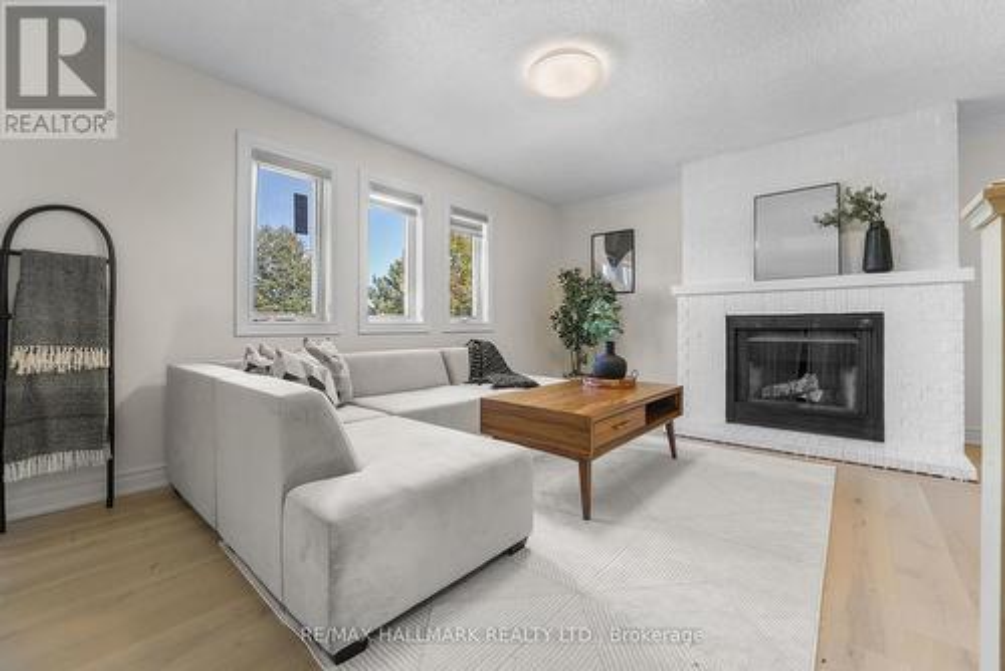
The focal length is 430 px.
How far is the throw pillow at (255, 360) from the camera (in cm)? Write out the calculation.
Opposite edges: (241, 362), (273, 362)
Physical size ≈ 17.1 cm
Apparent size = 273 − 241 = 32 px
Depth = focal length × physical size ÷ apparent size = 430 × 17.1 ÷ 32 = 229.8 cm
